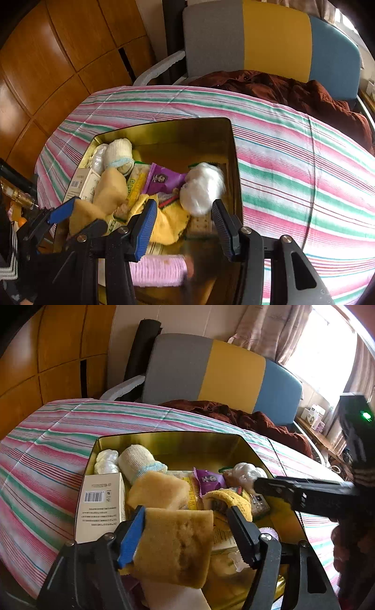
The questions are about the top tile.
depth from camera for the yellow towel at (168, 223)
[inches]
6 in
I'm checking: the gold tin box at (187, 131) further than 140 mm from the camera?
yes
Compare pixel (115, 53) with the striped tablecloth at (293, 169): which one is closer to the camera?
the striped tablecloth at (293, 169)
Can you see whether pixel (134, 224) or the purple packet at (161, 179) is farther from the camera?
the purple packet at (161, 179)
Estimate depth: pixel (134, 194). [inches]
8 in
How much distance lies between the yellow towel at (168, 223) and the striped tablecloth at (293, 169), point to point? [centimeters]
21 cm
